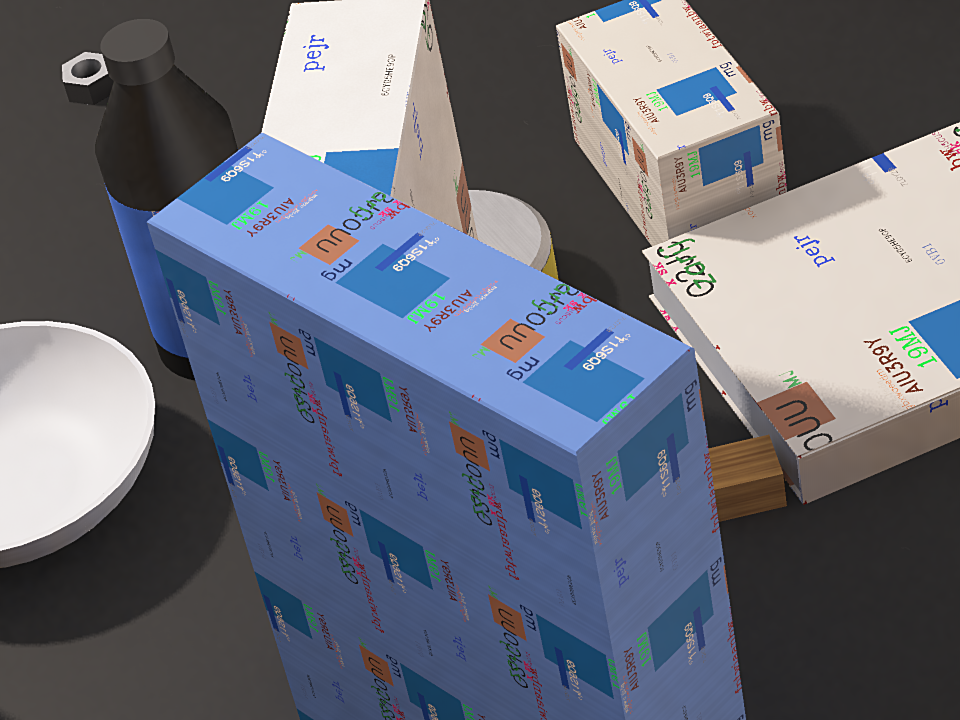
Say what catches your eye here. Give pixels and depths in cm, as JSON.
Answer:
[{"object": "block", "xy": [746, 478], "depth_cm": 121.1}, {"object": "box", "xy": [668, 116], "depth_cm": 130.8}]

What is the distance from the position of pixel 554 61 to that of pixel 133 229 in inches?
11.36

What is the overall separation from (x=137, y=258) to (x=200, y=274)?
32.0 centimetres

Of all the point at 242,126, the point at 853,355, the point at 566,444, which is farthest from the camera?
the point at 242,126

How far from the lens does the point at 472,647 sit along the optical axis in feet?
3.311

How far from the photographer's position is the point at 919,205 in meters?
1.304

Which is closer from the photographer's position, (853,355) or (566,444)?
(566,444)

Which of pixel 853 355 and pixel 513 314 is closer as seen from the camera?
pixel 513 314

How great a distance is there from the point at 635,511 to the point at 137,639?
0.378m

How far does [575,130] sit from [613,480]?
541 mm

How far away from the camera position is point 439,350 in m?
0.914

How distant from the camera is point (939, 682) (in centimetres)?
114.2

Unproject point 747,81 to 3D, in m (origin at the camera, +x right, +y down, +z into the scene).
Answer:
(0.123, -0.128, 1.318)

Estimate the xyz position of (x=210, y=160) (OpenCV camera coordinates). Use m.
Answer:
(-0.118, -0.088, 1.256)

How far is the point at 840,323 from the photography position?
1.257 metres

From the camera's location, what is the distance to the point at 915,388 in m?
1.221

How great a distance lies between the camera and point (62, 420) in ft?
4.339

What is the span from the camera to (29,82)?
5.007 ft
